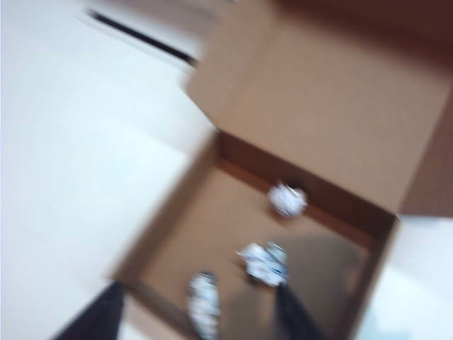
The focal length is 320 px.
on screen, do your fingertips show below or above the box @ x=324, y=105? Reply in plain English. The fingertips appear below the box @ x=324, y=105 in the image.
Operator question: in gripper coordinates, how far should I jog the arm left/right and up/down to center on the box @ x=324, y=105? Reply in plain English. Go 10.0cm right and 3.6cm down.
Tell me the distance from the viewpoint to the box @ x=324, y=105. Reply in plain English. It's about 33.0cm away.
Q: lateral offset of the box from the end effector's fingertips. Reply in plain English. Probably 10.0cm right.
